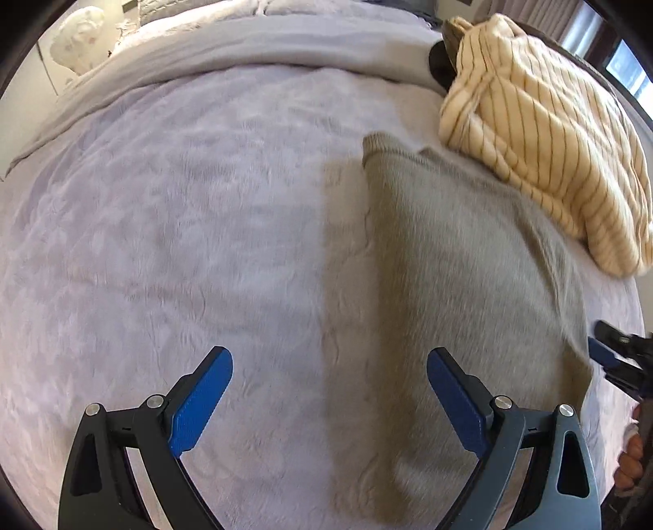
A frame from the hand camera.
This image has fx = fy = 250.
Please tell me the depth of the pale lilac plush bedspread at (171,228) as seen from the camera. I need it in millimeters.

about 187 millimeters

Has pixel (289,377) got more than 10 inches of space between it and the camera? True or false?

false

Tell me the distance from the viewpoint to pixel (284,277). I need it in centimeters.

about 18.1 centimeters

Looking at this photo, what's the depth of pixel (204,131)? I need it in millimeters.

about 237 millimeters

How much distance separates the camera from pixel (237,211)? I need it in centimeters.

about 19.6 centimeters

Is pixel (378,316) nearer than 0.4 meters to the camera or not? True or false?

true

